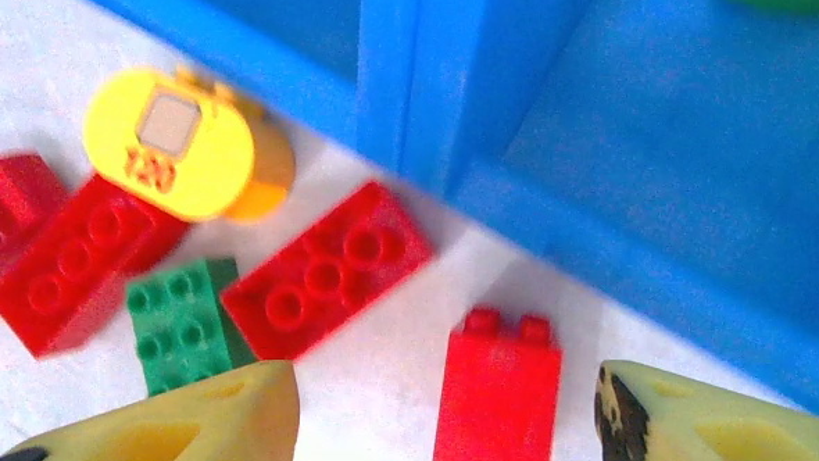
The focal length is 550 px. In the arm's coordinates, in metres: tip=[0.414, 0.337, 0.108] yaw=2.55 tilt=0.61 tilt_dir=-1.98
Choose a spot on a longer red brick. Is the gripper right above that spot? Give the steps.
Longer red brick: at (326, 289)
Going straight down, the gripper lands at: (474, 339)
Error right in the picture ≈ -0.048 m
Error up in the picture ≈ 0.014 m
Picture right, in the arm's axes = (cos(yaw), sin(yaw)) = (cos(2.55), sin(2.55)) = (-0.830, 0.558)
Picture up, in the arm's axes = (-sin(yaw), cos(yaw)) = (-0.558, -0.830)
Move = error right · picture right + error up · picture up = -0.048 · (-0.830, 0.558) + 0.014 · (-0.558, -0.830) = (0.032, -0.038) m
Goal = tip + move = (0.414, 0.337) + (0.032, -0.038) = (0.446, 0.299) m
Distance to move = √(0.032² + (-0.038)²) = 0.050 m
Lined up (within 0.02 m)? 0.050 ≥ 0.02, so no
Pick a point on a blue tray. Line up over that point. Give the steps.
Blue tray: at (417, 31)
Going straight down, the gripper lands at: (474, 339)
Error right in the picture ≈ -0.004 m
Error up in the picture ≈ 0.063 m
Picture right, in the arm's axes = (cos(yaw), sin(yaw)) = (cos(2.55), sin(2.55)) = (-0.830, 0.558)
Picture up, in the arm's axes = (-sin(yaw), cos(yaw)) = (-0.558, -0.830)
Move = error right · picture right + error up · picture up = -0.004 · (-0.830, 0.558) + 0.063 · (-0.558, -0.830) = (-0.032, -0.055) m
Goal = tip + move = (0.414, 0.337) + (-0.032, -0.055) = (0.382, 0.282) m
Distance to move = √((-0.032)² + (-0.055)²) = 0.064 m
Already lined up (within 0.02 m)? 0.064 ≥ 0.02, so no
